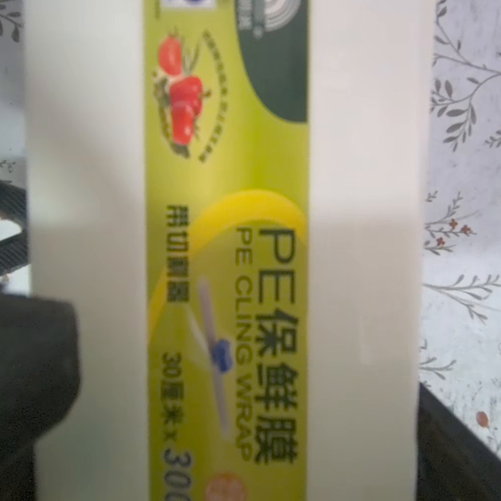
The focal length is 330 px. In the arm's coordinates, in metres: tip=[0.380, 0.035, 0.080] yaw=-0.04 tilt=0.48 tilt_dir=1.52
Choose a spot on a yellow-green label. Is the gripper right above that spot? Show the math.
Yellow-green label: at (229, 236)
Going straight down, the gripper lands at: (250, 397)
Error right in the picture ≈ -0.006 m
Error up in the picture ≈ 0.045 m
Picture right, in the arm's axes = (cos(yaw), sin(yaw)) = (cos(-0.04), sin(-0.04)) = (0.999, -0.040)
Picture up, in the arm's axes = (-sin(yaw), cos(yaw)) = (0.040, 0.999)
Move = error right × picture right + error up × picture up = -0.006 × (0.999, -0.040) + 0.045 × (0.040, 0.999) = (-0.004, 0.045) m
Goal = tip + move = (0.380, 0.035) + (-0.004, 0.045) = (0.376, 0.080) m
Distance to move = √((-0.004)² + 0.045²) = 0.045 m
Lined up (within 0.02 m)? 0.045 ≥ 0.02, so no
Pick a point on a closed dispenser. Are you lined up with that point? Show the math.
Closed dispenser: at (363, 174)
Going straight down, the gripper lands at: (250, 397)
Error right in the picture ≈ 0.021 m
Error up in the picture ≈ 0.057 m
Picture right, in the arm's axes = (cos(yaw), sin(yaw)) = (cos(-0.04), sin(-0.04)) = (0.999, -0.040)
Picture up, in the arm's axes = (-sin(yaw), cos(yaw)) = (0.040, 0.999)
Move = error right × picture right + error up × picture up = 0.021 × (0.999, -0.040) + 0.057 × (0.040, 0.999) = (0.023, 0.056) m
Goal = tip + move = (0.380, 0.035) + (0.023, 0.056) = (0.403, 0.091) m
Distance to move = √(0.023² + 0.056²) = 0.061 m
Lined up (within 0.02 m)? 0.061 ≥ 0.02, so no
